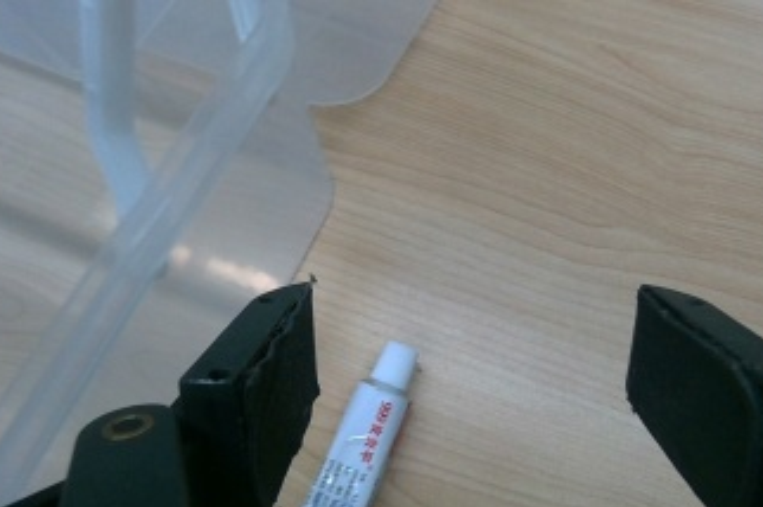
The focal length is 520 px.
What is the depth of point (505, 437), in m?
0.199
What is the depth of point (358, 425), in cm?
18.4
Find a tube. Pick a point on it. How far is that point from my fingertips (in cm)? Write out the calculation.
Where the fingertips would meet: pixel (468, 313), depth ≈ 11.2 cm
Tube: pixel (344, 472), depth ≈ 18.0 cm
Forward = object depth - fingertip depth = 18.0 - 11.2 = 6.8 cm
Right of the fingertips ≈ -3.8 cm
Down from the fingertips ≈ 5.9 cm
Total distance = √(forward² + right² + down²) = √(6.8² + (-3.8)² + 5.9²) = 9.8 cm
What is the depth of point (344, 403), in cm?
20.5
